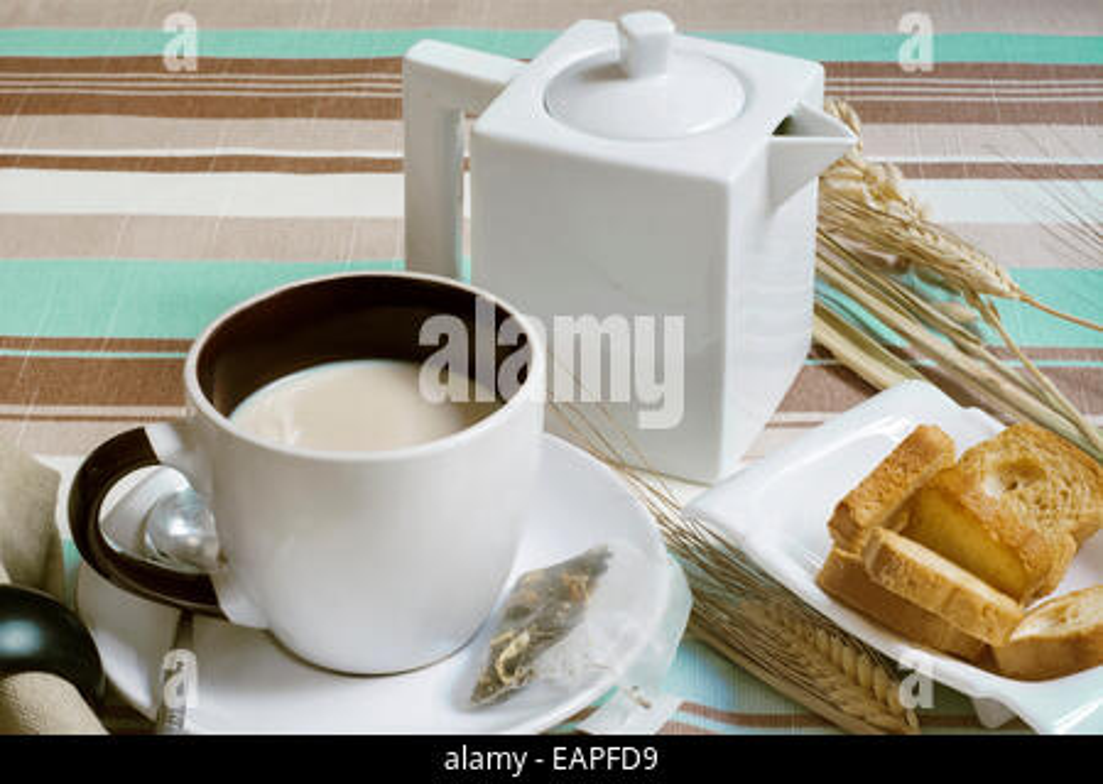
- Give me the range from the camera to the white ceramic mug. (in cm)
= 55.2
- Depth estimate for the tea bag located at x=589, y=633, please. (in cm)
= 58.0
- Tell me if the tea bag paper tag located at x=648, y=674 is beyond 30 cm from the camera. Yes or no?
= Yes
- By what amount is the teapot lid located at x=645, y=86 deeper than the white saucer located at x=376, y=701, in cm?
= 9.8
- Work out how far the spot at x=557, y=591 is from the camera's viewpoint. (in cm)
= 59.9
